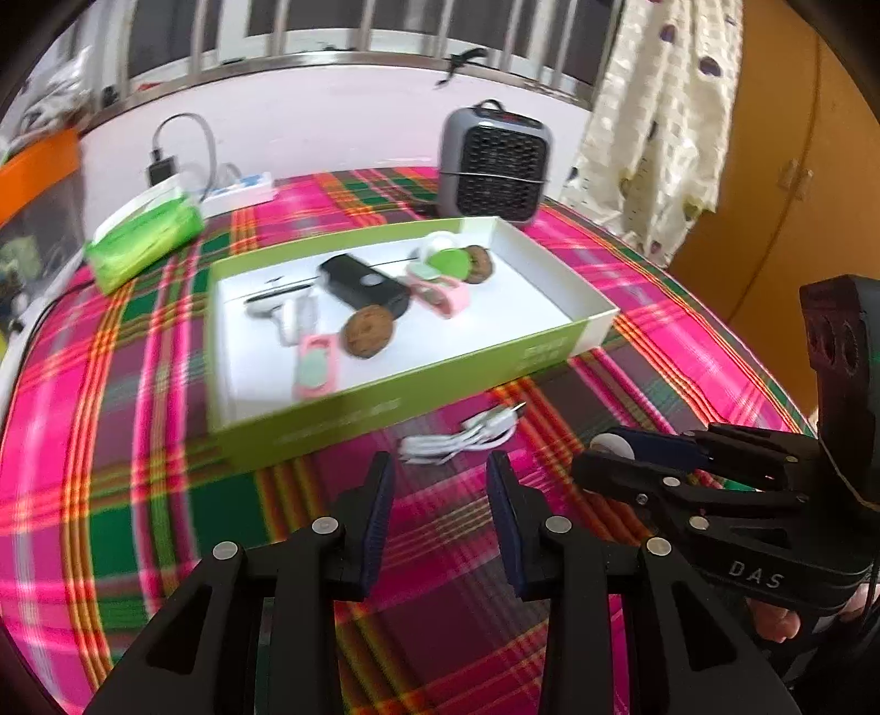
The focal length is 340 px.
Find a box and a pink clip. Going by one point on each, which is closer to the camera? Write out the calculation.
Box: pixel (536, 314), depth ≈ 24.1 cm
Pink clip: pixel (447, 296), depth ≈ 20.9 cm
Depths: 20.9 < 24.1
Answer: pink clip
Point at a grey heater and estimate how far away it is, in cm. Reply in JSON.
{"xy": [493, 152], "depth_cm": 27.5}
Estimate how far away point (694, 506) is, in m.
0.085
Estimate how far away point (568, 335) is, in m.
0.186
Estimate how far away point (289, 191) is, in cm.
38.7
